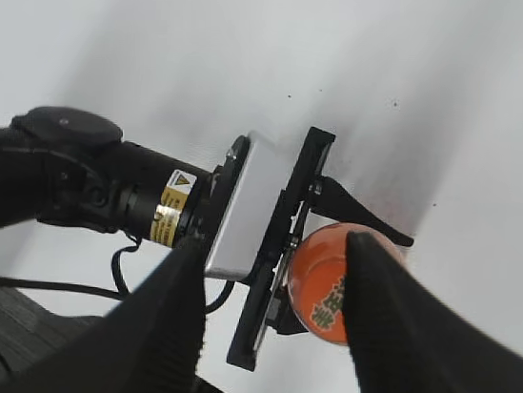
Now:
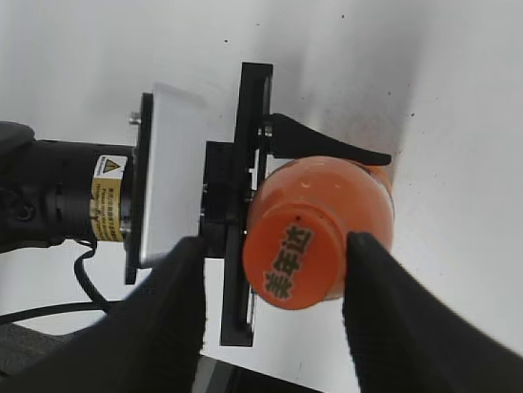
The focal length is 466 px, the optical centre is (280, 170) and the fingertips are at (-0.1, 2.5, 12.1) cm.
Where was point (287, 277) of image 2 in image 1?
[331, 313]
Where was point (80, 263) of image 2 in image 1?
[119, 255]
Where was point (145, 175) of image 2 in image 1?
[225, 204]
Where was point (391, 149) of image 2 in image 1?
[408, 229]
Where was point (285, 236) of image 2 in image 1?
[338, 282]
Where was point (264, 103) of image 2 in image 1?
[319, 164]
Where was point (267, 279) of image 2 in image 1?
[315, 310]
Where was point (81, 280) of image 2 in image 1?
[114, 271]
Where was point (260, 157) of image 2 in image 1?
[302, 208]
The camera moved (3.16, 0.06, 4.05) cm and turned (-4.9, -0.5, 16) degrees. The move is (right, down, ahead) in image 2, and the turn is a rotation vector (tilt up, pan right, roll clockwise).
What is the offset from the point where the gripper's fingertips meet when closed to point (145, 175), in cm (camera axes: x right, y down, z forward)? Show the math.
Same point in image 1: (225, 204)
Lens distortion: small
Corrected for the turn = (225, 204) rotated by (4.9, 0.5, -16) degrees = (235, 178)
Disparity in x = 235 - 145 = 90 px
Pixels from centre = 235 - 280 = -45 px
Depth = (focal length * move right - pixels from centre * move ahead) / disparity = (466 * 3.16 - (-45) * 4.05) / 90 = (1472.56 - (-182.25)) / 90 = 1654.81 / 90 = 18.4 cm
Right of the camera = (x - centre x) * depth / focal length = (145 - 280) * 18.4 / 466 = -5.3 cm
Down from the camera = (y - centre y) * depth / focal length = (175 - 170) * 18.4 / 466 = 0.2 cm
Offset = (right, down, depth) - fingertips = (-5.3, 0.2, 18.4) - (-0.1, 2.5, 12.1) = (-5.2, -2.3, 6.3) cm
Between the fingers? no
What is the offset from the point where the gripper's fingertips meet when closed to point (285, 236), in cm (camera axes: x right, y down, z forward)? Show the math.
Same point in image 1: (338, 282)
Lens distortion: small
Corrected for the turn = (338, 282) rotated by (4.9, 0.5, -16) degrees = (364, 221)
Disparity in x = 364 - 285 = 79 px
Pixels from centre = 364 - 280 = 84 px
Depth = (focal length * move right - pixels from centre * move ahead) / disparity = (466 * 3.16 - 84 * 4.05) / 79 = (1472.56 - 340.2) / 79 = 1132.36 / 79 = 14.3 cm
Right of the camera = (x - centre x) * depth / focal length = (285 - 280) * 14.3 / 466 = 0.2 cm
Down from the camera = (y - centre y) * depth / focal length = (236 - 170) * 14.3 / 466 = 2.0 cm
Offset = (right, down, depth) - fingertips = (0.2, 2.0, 14.3) - (-0.1, 2.5, 12.1) = (0.3, -0.5, 2.2) cm
Between the fingers? no
